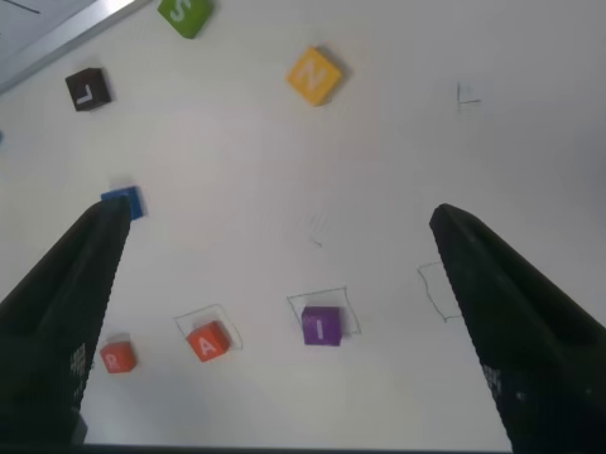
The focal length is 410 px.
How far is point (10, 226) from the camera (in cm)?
45.1
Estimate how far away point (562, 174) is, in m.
0.265
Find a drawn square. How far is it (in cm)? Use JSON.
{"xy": [328, 298], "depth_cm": 34.7}
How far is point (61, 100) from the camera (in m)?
0.377
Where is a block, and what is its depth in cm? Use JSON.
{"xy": [314, 77], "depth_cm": 28.2}
